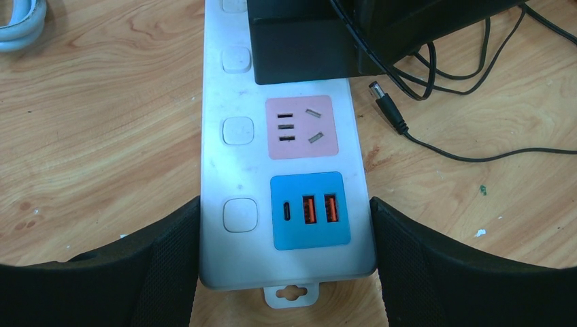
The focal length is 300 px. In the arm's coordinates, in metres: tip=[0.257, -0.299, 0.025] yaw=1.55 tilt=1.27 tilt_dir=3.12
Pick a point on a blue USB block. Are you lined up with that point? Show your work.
Blue USB block: pixel (307, 194)
Where the gripper would land if it went straight down: (292, 203)
Error right in the image: about 0.007 m
Error up in the image: about -0.001 m
Image right, in the arm's axes = (cos(yaw), sin(yaw)) = (cos(1.55), sin(1.55)) = (0.021, 1.000)
Image up, in the arm's axes = (-sin(yaw), cos(yaw)) = (-1.000, 0.021)
Move = error right * image right + error up * image up = 0.007 * (0.021, 1.000) + (-0.001) * (-1.000, 0.021) = (0.001, 0.007) m
Goal = tip + move = (0.257, -0.299) + (0.001, 0.007) = (0.258, -0.292) m
Length of the move = sqrt(0.001^2 + 0.007^2) = 0.007 m
Lined up (within 0.02 m)? 0.007 < 0.02, so yes
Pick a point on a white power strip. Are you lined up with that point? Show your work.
White power strip: pixel (287, 229)
Where the gripper would land if it went straight down: (292, 203)
Error right in the image: about -0.002 m
Error up in the image: about -0.017 m
Image right, in the arm's axes = (cos(yaw), sin(yaw)) = (cos(1.55), sin(1.55)) = (0.021, 1.000)
Image up, in the arm's axes = (-sin(yaw), cos(yaw)) = (-1.000, 0.021)
Move = error right * image right + error up * image up = -0.002 * (0.021, 1.000) + (-0.017) * (-1.000, 0.021) = (0.017, -0.002) m
Goal = tip + move = (0.257, -0.299) + (0.017, -0.002) = (0.274, -0.301) m
Length of the move = sqrt(0.017^2 + (-0.002)^2) = 0.017 m
Lined up (within 0.02 m)? 0.017 < 0.02, so yes
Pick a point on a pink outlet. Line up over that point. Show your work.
Pink outlet: pixel (301, 127)
Where the gripper would land if it went straight down: (292, 203)
Error right in the image: about 0.003 m
Error up in the image: about 0.032 m
Image right, in the arm's axes = (cos(yaw), sin(yaw)) = (cos(1.55), sin(1.55)) = (0.021, 1.000)
Image up, in the arm's axes = (-sin(yaw), cos(yaw)) = (-1.000, 0.021)
Move = error right * image right + error up * image up = 0.003 * (0.021, 1.000) + 0.032 * (-1.000, 0.021) = (-0.032, 0.004) m
Goal = tip + move = (0.257, -0.299) + (-0.032, 0.004) = (0.225, -0.295) m
Length of the move = sqrt((-0.032)^2 + 0.004^2) = 0.032 m
Lined up to begin with (within 0.02 m)? 0.032 >= 0.02, so no
